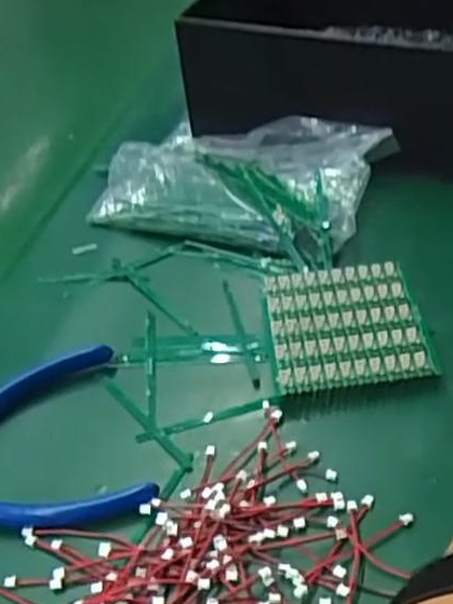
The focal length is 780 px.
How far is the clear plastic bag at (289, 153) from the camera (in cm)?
50.6
